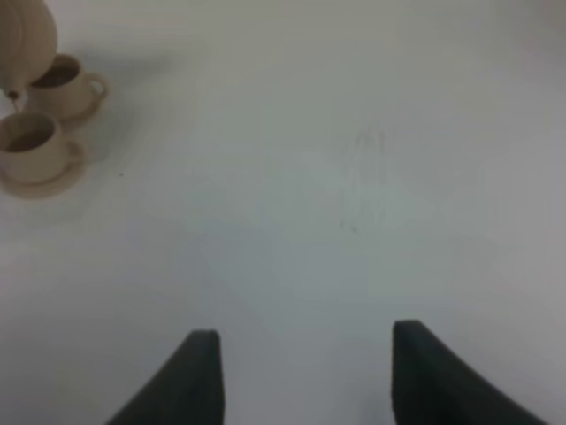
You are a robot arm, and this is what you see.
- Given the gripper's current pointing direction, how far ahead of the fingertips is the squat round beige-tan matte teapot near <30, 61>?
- The squat round beige-tan matte teapot near <30, 61> is 31.2 centimeters ahead.
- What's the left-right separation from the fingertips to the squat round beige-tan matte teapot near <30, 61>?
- About 18.8 centimeters left, I think.
